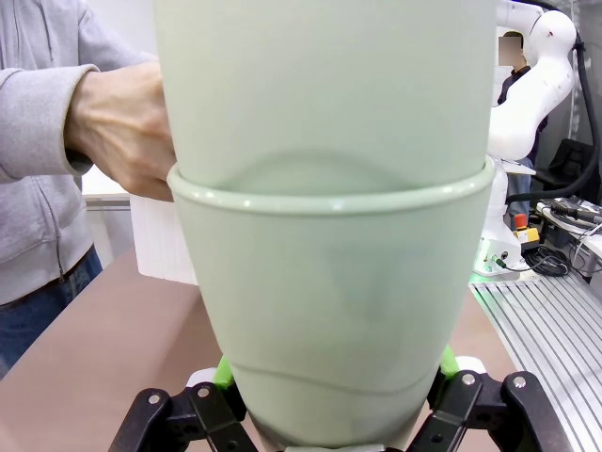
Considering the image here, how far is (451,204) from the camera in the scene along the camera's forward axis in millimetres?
56

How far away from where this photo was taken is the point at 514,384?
8.1cm

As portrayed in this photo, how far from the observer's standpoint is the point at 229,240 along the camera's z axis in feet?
0.200

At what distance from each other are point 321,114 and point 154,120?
0.167m

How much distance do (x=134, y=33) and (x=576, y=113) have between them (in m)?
4.061

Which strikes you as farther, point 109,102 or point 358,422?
point 109,102

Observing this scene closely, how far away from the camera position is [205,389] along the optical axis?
99mm

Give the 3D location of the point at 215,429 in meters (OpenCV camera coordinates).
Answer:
(-0.023, 0.054, 0.080)

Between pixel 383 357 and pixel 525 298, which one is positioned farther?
pixel 525 298

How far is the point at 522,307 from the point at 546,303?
7.9 cm

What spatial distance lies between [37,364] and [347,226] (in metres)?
0.449

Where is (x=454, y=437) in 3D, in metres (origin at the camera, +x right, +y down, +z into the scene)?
(0.039, 0.052, 0.070)

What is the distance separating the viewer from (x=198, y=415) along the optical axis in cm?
8.6

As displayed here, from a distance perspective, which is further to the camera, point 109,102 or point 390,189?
point 109,102

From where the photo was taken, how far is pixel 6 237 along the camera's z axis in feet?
1.233

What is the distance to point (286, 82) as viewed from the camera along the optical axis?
1.85 inches

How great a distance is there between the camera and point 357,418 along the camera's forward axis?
0.081 meters

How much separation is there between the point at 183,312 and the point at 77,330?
0.155 meters

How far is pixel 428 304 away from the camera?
0.217 ft

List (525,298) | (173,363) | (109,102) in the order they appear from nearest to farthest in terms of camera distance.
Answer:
(109,102) → (173,363) → (525,298)

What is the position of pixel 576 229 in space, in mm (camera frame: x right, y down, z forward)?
(829, -8, 793)

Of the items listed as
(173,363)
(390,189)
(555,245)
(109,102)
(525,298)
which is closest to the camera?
(390,189)
